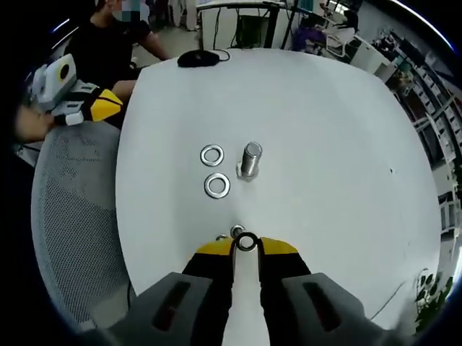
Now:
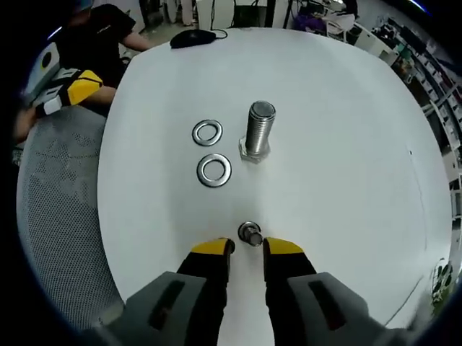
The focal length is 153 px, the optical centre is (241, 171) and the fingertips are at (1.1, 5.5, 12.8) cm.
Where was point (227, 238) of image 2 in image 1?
[232, 239]
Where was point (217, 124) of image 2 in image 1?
[220, 149]
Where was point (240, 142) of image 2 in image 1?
[237, 165]
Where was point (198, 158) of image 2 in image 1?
[205, 175]
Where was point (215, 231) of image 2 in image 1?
[214, 232]
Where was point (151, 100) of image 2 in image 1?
[163, 121]
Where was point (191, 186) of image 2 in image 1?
[197, 197]
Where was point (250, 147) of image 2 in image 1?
[244, 170]
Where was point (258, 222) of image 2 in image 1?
[246, 226]
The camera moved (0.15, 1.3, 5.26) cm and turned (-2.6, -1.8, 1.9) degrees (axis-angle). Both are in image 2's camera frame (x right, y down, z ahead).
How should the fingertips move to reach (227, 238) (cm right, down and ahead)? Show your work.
Same point in image 1: (232, 239)
Lens distortion: too large to triangulate
Depth by eye ≈ 10.4 cm
Right of the camera ≈ -1.0 cm
Down from the camera ≈ 5.0 cm
Offset = (right, down, depth) - fingertips = (-1.0, 5.0, 10.4) - (1.1, 5.5, 12.8) = (-2.1, -0.5, -2.4) cm
Between the fingers? maybe
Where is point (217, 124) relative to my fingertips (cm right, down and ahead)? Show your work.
Same point in image 1: (220, 149)
Lens distortion: small
With the camera's turn undone = (220, 149) rotated by (2.6, 1.8, -1.9) degrees = (224, 143)
Parallax in y = 143 - 124 = 19 px
Pixels from centre = 143 - 171 = -28 px
Depth = (focal length * move down - pixels from centre * move ahead) / parallax = (153 * 1.3 - (-28) * 5.26) / 19 = (198.9 - (-147.28)) / 19 = 346.18 / 19 = 18.2 cm
Right of the camera ≈ -2.9 cm
Down from the camera ≈ -5.9 cm
Offset = (right, down, depth) - fingertips = (-2.9, -5.9, 18.2) - (1.1, 5.5, 12.8) = (-4.0, -11.4, 5.4) cm
Between the fingers? no
